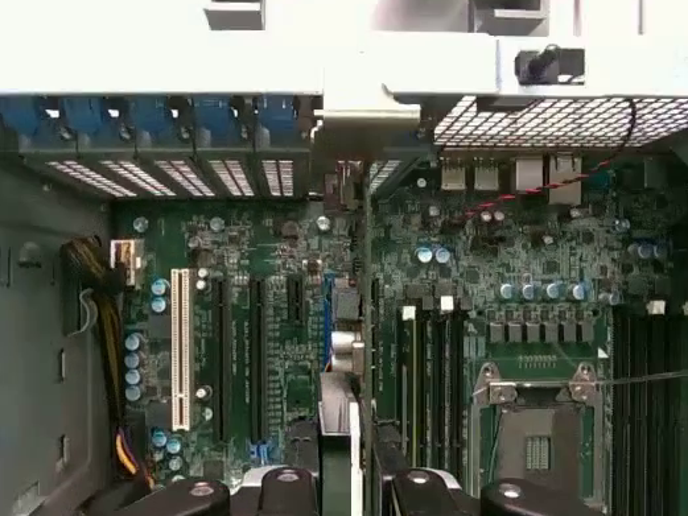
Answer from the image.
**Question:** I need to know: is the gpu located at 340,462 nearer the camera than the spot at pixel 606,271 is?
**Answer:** yep

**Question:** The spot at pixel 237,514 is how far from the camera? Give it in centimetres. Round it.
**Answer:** 10 cm

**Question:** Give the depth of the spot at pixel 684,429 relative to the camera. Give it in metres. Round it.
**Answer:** 0.30 m

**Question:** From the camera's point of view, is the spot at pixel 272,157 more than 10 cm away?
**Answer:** yep

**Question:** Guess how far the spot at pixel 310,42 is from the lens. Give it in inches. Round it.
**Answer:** 6 in

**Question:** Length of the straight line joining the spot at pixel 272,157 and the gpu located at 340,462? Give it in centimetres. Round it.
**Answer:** 11 cm

